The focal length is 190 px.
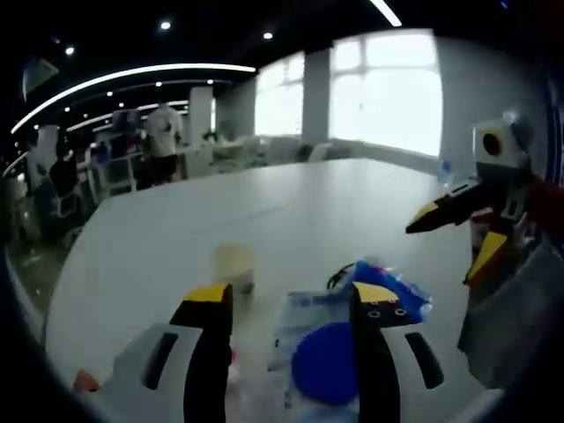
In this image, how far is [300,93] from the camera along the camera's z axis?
3068 mm

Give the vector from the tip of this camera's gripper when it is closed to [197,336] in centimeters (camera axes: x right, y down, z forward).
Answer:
(-3.8, 0.8, -6.3)

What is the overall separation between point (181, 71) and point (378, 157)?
5.075m

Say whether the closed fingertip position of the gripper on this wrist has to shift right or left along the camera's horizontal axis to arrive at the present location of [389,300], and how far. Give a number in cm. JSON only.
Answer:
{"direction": "right", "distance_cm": 5.3}

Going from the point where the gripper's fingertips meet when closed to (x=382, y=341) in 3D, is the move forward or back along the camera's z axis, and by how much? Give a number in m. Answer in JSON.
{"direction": "back", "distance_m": 0.075}

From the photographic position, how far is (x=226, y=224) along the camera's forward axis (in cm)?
48.2

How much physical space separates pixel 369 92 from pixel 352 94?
12.05 inches

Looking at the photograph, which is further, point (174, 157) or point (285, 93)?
point (285, 93)

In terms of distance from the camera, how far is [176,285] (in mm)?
262

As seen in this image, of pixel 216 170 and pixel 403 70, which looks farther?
pixel 216 170

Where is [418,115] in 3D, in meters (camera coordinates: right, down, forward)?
(1.568, -1.106, 1.681)

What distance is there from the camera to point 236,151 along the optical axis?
300.0 centimetres

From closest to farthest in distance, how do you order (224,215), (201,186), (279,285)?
(279,285), (224,215), (201,186)

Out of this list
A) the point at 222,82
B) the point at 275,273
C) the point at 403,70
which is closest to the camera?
the point at 275,273

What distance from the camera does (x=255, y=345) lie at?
18.4 cm

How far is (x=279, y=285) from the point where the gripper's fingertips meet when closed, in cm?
18.6

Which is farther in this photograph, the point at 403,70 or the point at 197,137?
the point at 197,137

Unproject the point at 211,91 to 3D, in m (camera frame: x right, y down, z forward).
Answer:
(-2.391, -3.527, 4.564)

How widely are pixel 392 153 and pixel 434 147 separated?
1.967 feet

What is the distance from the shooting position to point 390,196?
741 mm

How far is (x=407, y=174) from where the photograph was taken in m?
1.304

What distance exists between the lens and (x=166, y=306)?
21.7 cm

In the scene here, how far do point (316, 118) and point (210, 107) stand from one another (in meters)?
3.707

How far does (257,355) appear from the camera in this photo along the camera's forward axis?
16.8 cm

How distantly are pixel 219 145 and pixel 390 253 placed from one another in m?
3.231

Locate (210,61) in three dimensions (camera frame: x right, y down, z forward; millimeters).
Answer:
(-1890, -3472, 3159)

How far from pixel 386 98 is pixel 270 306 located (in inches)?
104.91
